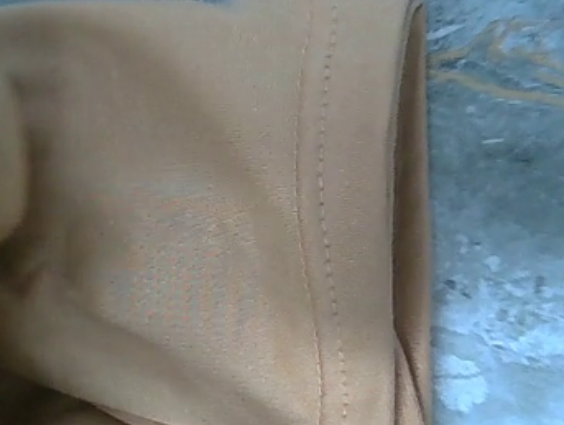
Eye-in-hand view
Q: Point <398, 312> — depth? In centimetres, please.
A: approx. 13.9 centimetres
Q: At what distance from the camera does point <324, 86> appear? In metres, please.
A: approx. 0.135 metres
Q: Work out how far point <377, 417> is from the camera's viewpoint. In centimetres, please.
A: approx. 13.5 centimetres
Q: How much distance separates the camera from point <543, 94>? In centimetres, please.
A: approx. 13.5 centimetres
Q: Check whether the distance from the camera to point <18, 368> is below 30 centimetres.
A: yes
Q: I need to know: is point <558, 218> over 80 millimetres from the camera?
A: yes
